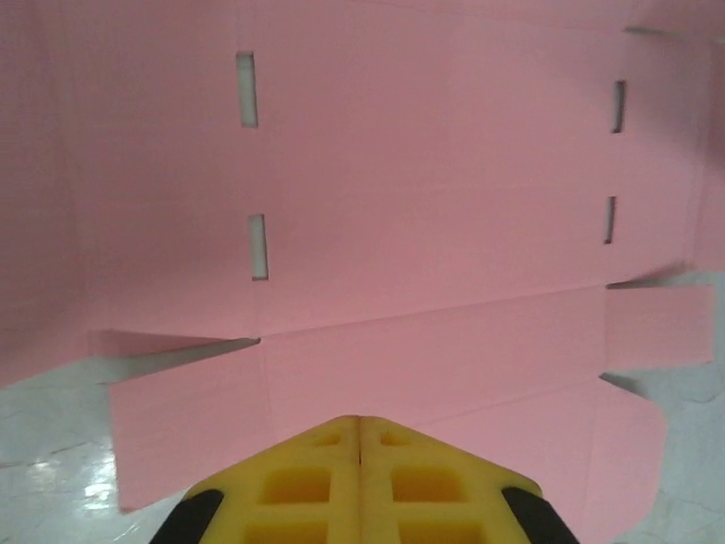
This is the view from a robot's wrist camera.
depth to the spot at pixel x=530, y=101: 163 millimetres
range to the spot at pixel x=595, y=178: 181 millimetres
the sheet at x=431, y=170 depth (from camera): 152 millimetres
the spot at pixel x=42, y=189 depth (from camera): 113 millimetres
